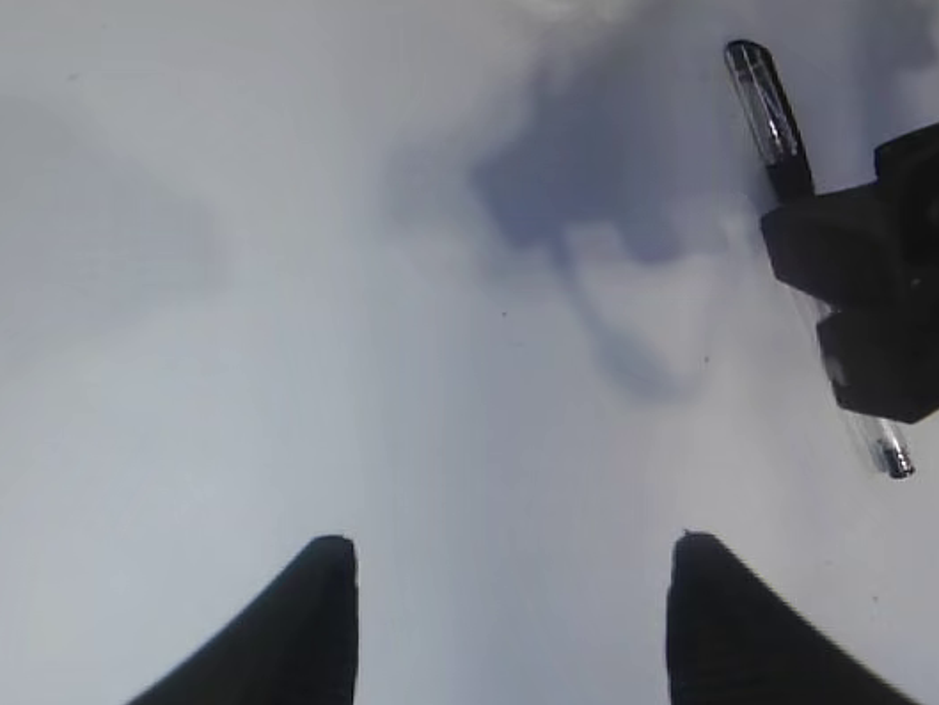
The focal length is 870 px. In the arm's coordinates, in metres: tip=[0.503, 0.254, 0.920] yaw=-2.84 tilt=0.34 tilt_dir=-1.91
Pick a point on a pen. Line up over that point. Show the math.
Pen: pixel (753, 70)
Going straight down, the gripper lands at: (407, 429)
Offset right in the image ~ 0.105 m
Offset up in the image ~ 0.109 m
Image right, in the arm's axes = (cos(yaw), sin(yaw)) = (cos(-2.84), sin(-2.84)) = (-0.955, -0.297)
Image up, in the arm's axes = (-sin(yaw), cos(yaw)) = (0.297, -0.955)
Move = offset right * image right + offset up * image up = 0.105 * (-0.955, -0.297) + 0.109 * (0.297, -0.955) = (-0.068, -0.135) m
Target = tip + move = (0.503, 0.254) + (-0.068, -0.135) = (0.435, 0.119) m
Distance to move = sqrt((-0.068)**2 + (-0.135)**2) = 0.151 m
Already lined up (within 0.02 m)? 0.151 >= 0.02, so no
